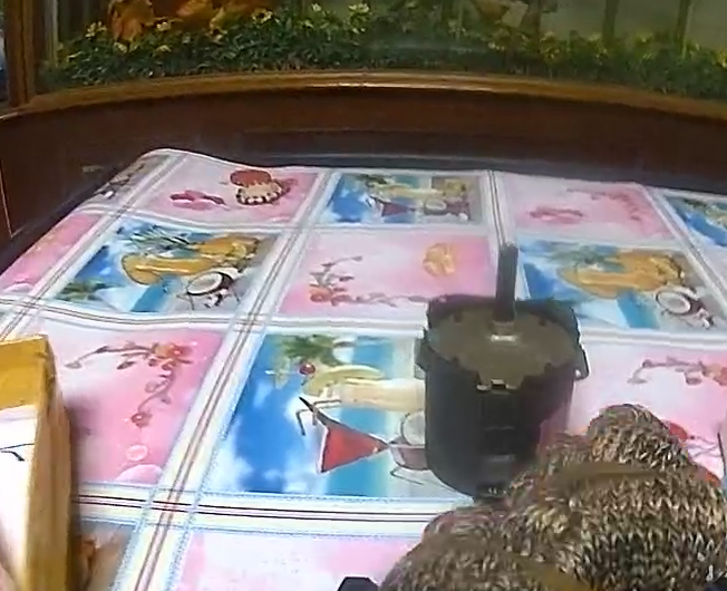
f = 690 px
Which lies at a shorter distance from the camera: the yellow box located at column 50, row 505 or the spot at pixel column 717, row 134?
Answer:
yellow box located at column 50, row 505
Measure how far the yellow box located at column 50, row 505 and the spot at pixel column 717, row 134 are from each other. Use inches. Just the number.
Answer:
52.4
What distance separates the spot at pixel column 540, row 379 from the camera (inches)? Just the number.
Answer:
9.3
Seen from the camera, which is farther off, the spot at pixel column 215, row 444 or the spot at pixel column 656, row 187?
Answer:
spot at pixel column 656, row 187
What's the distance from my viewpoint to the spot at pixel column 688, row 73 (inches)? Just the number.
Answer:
49.0
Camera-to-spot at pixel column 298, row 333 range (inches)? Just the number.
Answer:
14.9
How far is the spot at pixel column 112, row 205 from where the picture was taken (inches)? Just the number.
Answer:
21.3
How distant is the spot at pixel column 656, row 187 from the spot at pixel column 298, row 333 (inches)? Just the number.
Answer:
16.6
